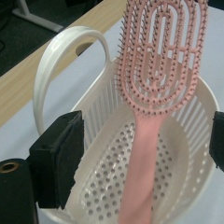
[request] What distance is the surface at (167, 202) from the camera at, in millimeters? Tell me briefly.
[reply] About 196 mm.
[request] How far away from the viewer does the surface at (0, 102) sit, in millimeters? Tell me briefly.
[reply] Its depth is about 326 mm.
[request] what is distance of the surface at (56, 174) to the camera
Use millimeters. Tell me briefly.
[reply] It's about 71 mm away.
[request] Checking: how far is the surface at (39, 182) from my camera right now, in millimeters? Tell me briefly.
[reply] Around 72 mm.
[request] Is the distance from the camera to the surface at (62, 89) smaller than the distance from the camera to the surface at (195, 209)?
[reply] no
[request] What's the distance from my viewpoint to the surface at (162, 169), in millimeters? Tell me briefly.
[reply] About 221 mm.
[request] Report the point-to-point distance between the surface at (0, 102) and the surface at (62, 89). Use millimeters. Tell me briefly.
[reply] The distance is about 101 mm.
